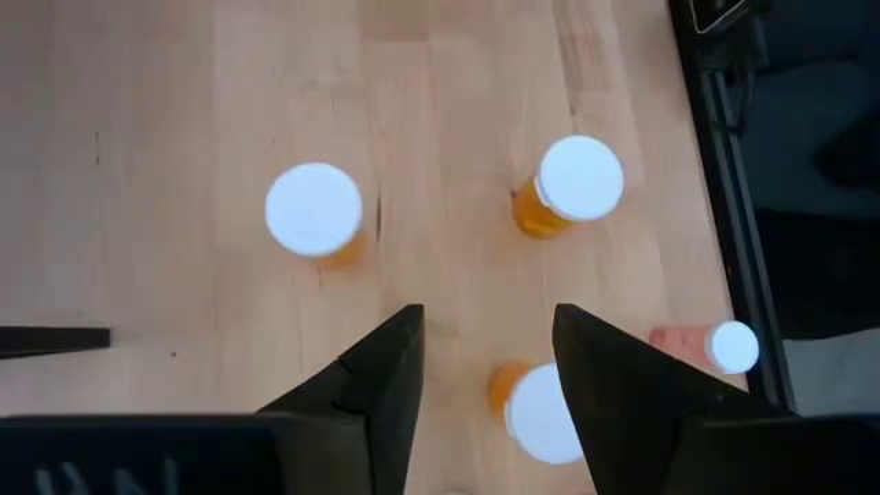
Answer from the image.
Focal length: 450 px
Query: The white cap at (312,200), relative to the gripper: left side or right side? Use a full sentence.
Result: The side of the gripper that the white cap at (312,200) is on is the left.
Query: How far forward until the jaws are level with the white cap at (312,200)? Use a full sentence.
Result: Depth-wise, along the approach, the white cap at (312,200) lies in front of the fingers by 10.3 cm.
